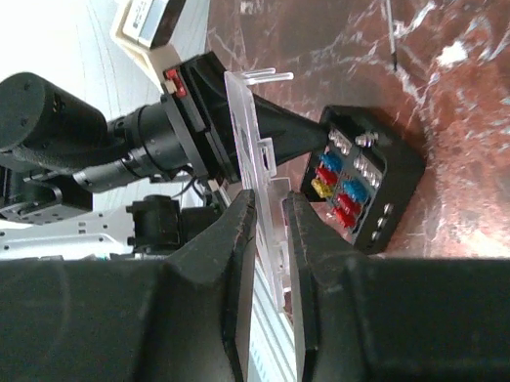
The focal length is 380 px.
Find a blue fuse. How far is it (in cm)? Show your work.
Position in the image: (353, 187)
Endpoints: (346, 181), (366, 200)
Size in pixels = √((366 − 346)² + (200 − 181)²) = 28 px
True size ≈ 1.9 cm
Distance from the camera = focal length × true size ÷ size in pixels = 380 × 1.9 ÷ 28 = 25.8 cm
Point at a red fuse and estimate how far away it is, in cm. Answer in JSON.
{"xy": [328, 177], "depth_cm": 29.3}
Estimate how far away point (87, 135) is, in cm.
28.3
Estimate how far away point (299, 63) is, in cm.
39.9
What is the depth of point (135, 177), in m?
0.315
